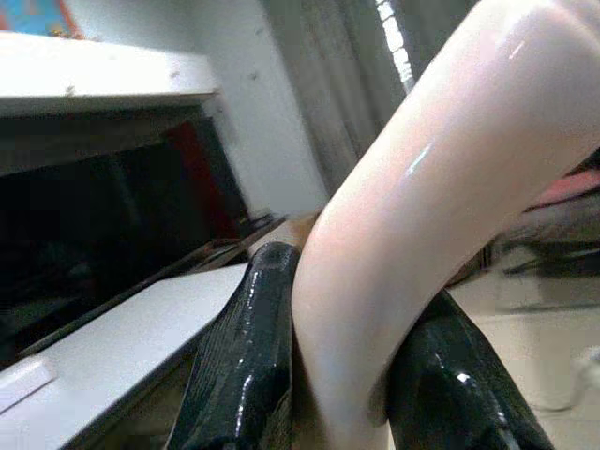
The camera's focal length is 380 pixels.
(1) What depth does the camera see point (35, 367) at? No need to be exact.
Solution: 35 in.
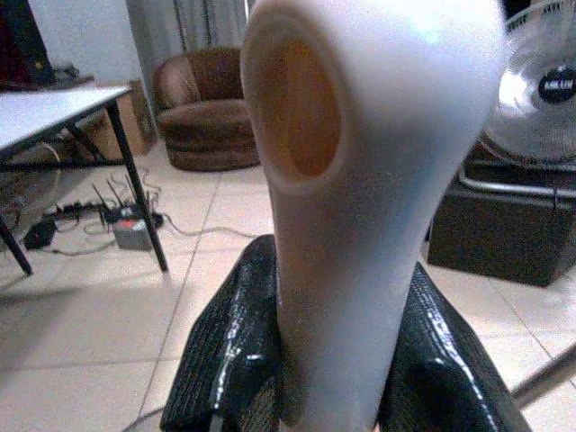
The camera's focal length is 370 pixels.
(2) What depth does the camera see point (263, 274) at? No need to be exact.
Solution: 3 in.
